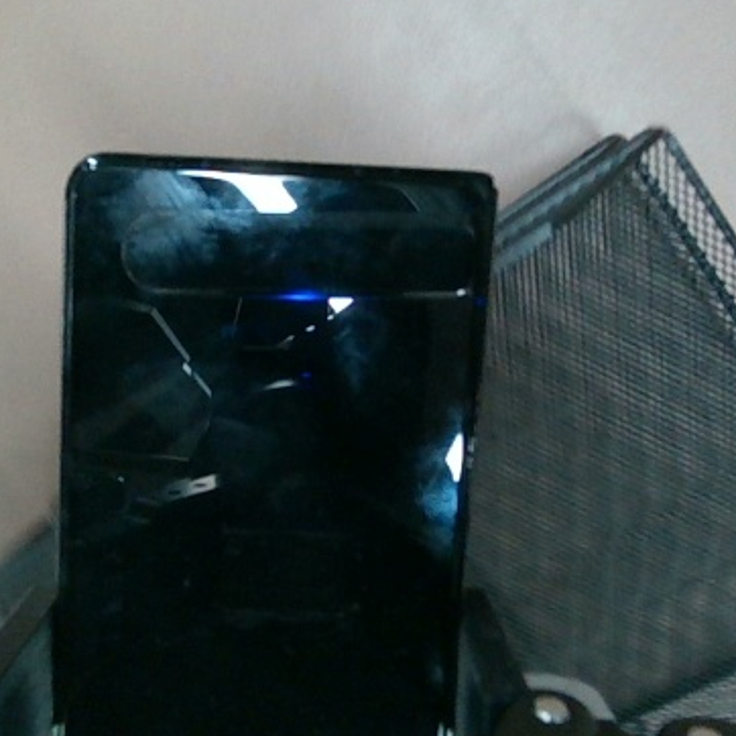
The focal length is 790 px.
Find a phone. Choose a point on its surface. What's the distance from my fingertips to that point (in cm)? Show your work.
Where the fingertips would meet: pixel (264, 617), depth ≈ 16.4 cm
Phone: pixel (273, 346), depth ≈ 13.1 cm
Forward = object depth - fingertip depth = 13.1 - 16.4 = -3.3 cm
Right of the fingertips ≈ 0.4 cm
Down from the fingertips ≈ -5.7 cm
Distance = √(forward² + right² + down²) = √((-3.3)² + 0.4² + (-5.7)²) = 6.6 cm
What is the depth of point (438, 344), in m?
0.13
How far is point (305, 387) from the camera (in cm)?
13.2
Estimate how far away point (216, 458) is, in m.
0.13
